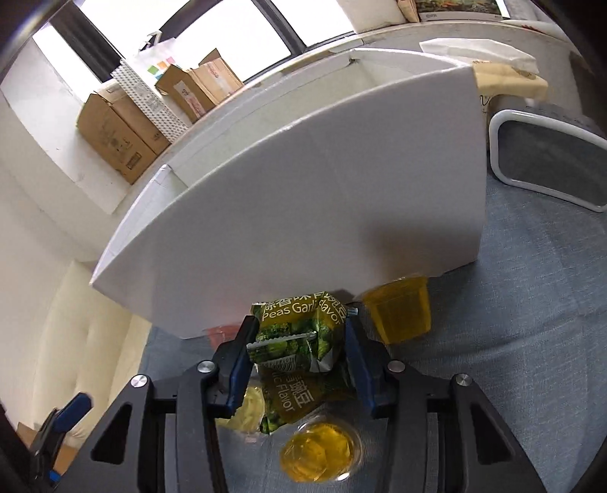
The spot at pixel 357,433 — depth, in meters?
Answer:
0.103 m
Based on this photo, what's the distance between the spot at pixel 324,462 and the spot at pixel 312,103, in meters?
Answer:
0.305 m
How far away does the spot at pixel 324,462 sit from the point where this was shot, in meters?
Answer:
0.081 m
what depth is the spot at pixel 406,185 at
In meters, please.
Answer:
0.081 m
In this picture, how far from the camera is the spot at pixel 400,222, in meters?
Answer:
0.096 m
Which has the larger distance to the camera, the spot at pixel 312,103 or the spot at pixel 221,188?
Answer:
the spot at pixel 312,103
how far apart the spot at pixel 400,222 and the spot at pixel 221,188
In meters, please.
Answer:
0.077 m
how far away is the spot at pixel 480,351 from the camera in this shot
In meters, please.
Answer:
0.093 m
